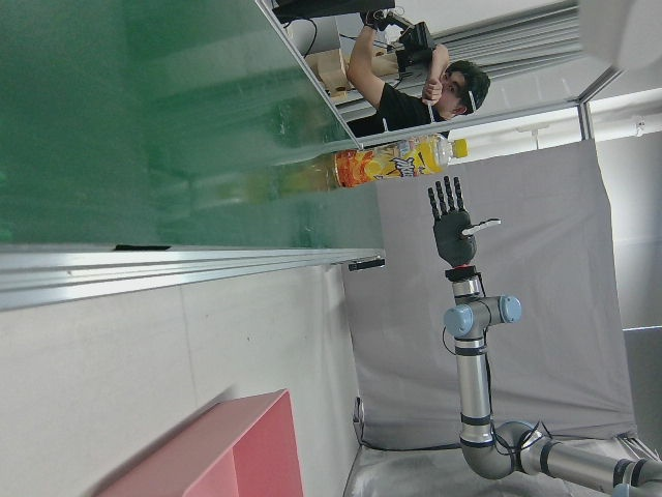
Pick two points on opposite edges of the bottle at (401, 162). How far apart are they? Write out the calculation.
Actual size: about 6.2 cm
Opposite edges: (398, 141), (404, 176)
Apparent size = sqrt((404 - 398)^2 + (176 - 141)^2) = 36 px
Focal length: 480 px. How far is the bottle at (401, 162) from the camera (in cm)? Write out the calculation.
Distance = focal length * actual size / apparent size = 480 * 6.2 / 36 = 82.7 cm
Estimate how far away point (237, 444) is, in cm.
72.5
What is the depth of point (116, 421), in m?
0.487
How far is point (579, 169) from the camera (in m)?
1.619
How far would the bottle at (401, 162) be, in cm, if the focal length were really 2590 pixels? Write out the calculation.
Distance = focal length * actual size / apparent size = 2590 * 6.2 / 36 = 446.1 cm
